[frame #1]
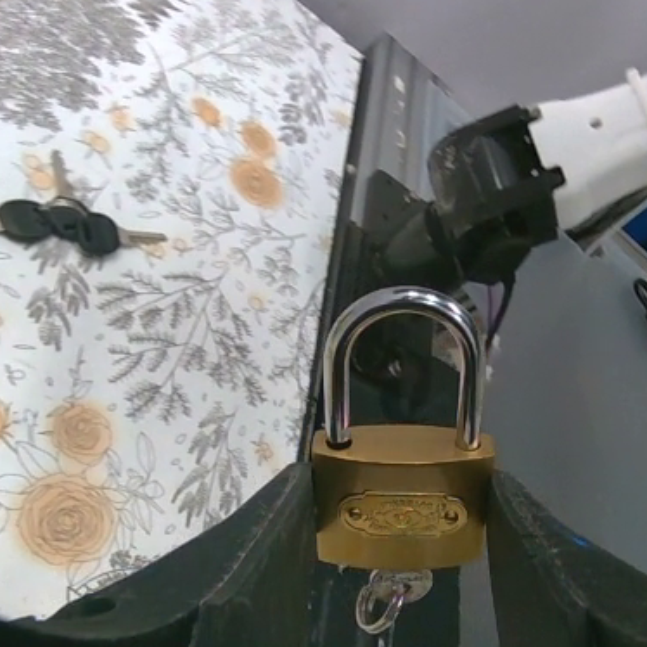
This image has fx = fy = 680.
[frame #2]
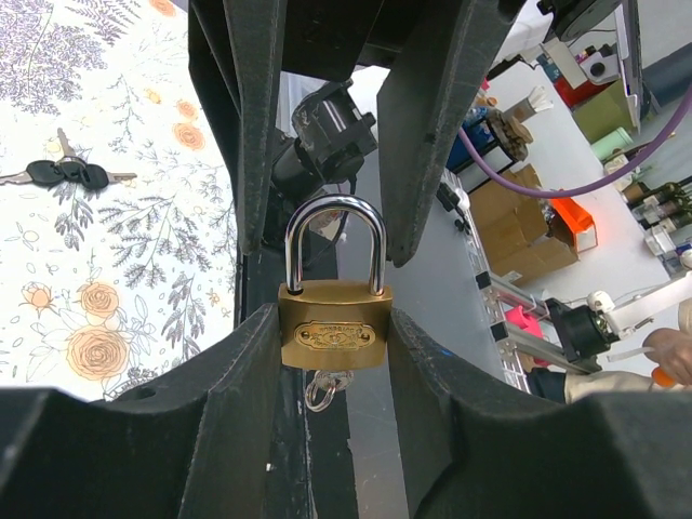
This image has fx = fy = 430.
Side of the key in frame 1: left.
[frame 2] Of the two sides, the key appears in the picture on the left.
